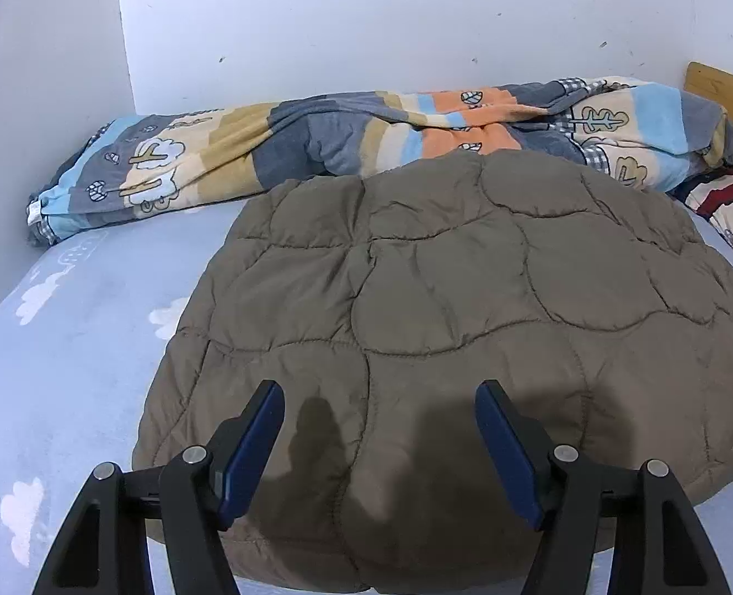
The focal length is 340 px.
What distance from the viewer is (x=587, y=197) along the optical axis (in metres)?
0.213

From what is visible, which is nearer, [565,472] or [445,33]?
[565,472]

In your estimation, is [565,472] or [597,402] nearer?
[565,472]

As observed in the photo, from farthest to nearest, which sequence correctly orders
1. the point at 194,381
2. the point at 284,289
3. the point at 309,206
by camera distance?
the point at 309,206 → the point at 284,289 → the point at 194,381

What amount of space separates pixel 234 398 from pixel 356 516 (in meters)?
0.078

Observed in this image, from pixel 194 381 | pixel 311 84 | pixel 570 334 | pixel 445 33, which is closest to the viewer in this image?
pixel 570 334

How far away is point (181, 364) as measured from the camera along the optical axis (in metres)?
0.172

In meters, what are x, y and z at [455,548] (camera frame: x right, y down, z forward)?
(0.033, 0.097, 0.101)

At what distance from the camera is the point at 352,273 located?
0.196m

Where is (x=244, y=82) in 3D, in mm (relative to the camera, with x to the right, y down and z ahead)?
(-367, -629, 807)

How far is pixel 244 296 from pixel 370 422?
4.36 inches

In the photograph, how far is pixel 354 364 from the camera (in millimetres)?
158

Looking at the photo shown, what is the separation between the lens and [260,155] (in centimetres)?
49.5

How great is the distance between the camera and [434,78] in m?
0.796

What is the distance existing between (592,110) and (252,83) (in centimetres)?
88.5

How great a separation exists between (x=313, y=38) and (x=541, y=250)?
913 mm

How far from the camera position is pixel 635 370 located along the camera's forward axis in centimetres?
12.4

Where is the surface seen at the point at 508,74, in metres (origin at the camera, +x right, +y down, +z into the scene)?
(0.400, -0.642, 0.760)

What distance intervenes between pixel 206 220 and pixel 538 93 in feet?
2.209

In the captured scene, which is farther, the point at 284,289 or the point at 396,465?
the point at 284,289

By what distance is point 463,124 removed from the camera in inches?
20.05

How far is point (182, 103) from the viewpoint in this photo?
0.835 metres

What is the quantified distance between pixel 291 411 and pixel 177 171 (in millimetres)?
534
